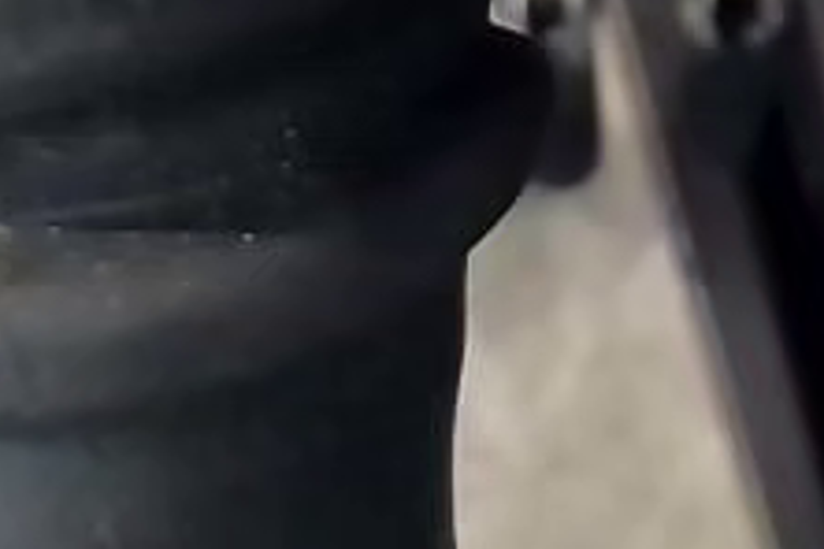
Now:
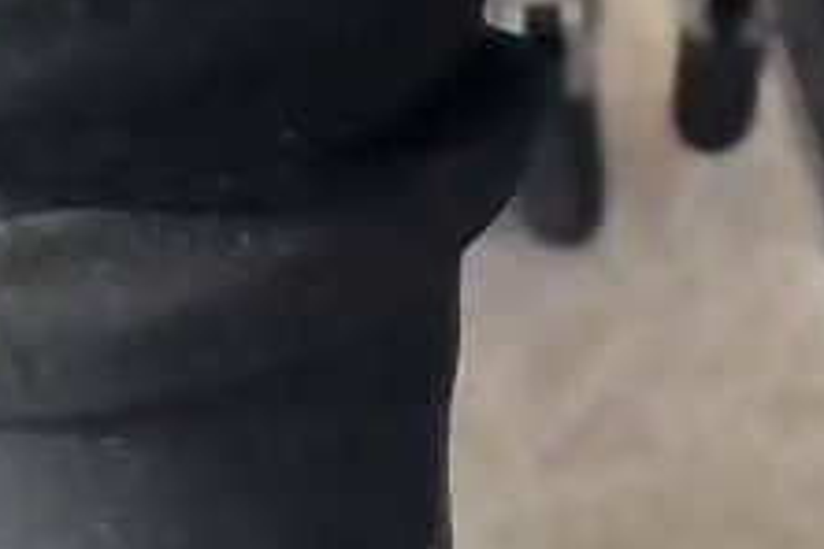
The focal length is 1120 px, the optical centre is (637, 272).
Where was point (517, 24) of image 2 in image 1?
on the gripper
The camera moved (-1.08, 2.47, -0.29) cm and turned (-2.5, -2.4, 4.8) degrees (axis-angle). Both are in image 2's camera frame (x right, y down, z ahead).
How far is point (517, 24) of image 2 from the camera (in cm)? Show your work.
Same point in image 1: it moves with the camera, so can't triangulate
Depth ≈ 14.8 cm
